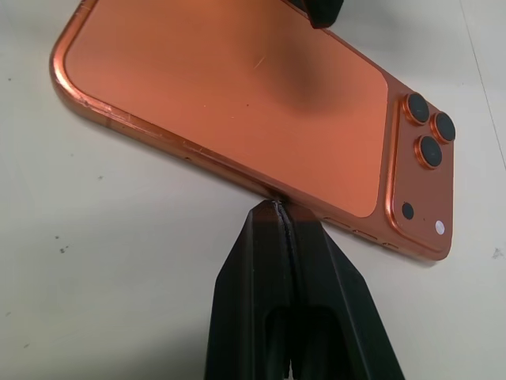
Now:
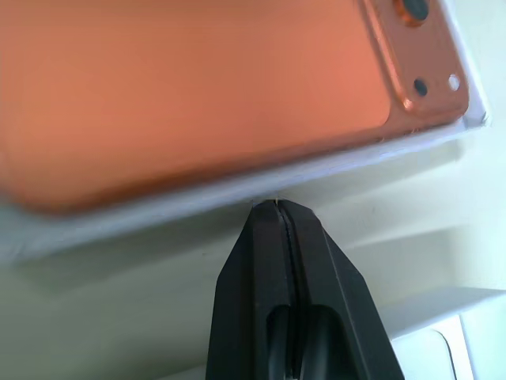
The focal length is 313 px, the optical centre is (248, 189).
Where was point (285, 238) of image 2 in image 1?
on the gripper
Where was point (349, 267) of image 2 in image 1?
on the gripper
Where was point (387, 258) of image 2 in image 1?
out of view
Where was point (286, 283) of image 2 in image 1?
on the gripper
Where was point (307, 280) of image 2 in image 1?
on the gripper
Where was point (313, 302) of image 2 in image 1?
on the gripper
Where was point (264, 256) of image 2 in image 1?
on the gripper
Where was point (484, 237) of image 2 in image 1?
out of view
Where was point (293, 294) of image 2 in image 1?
on the gripper
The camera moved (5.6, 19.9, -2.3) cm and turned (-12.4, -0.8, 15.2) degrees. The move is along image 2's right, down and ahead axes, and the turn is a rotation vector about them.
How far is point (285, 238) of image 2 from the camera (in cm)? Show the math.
Same point in image 1: it moves with the camera, so can't triangulate
Depth ≈ 7.4 cm
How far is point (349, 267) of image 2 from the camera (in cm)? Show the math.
Same point in image 1: it moves with the camera, so can't triangulate
Depth ≈ 6.9 cm
